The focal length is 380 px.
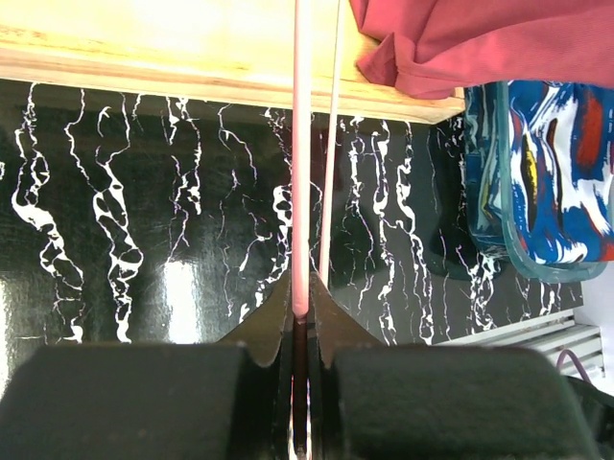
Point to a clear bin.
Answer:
[506,192]

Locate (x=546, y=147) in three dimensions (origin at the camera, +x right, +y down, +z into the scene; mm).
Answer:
(362, -132, 563)

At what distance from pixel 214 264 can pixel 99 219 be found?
0.105 m

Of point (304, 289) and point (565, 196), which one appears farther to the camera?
point (565, 196)

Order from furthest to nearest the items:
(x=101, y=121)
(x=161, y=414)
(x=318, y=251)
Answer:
1. (x=318, y=251)
2. (x=101, y=121)
3. (x=161, y=414)

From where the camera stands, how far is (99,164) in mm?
317

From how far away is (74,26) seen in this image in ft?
1.026

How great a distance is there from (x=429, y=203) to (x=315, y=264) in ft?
0.629

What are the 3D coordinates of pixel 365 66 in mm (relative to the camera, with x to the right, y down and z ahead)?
(68, -200, 445)

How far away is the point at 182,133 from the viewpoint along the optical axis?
352 millimetres

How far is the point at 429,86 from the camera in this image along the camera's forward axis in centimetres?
39.4

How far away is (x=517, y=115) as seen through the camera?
53.7cm

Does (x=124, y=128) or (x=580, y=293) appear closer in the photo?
(x=124, y=128)

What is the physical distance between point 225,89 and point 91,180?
0.469ft

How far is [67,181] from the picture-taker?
0.305 metres

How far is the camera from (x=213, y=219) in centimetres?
35.9

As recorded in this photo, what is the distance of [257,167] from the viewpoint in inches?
15.19

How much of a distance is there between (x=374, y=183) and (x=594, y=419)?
1.084 ft
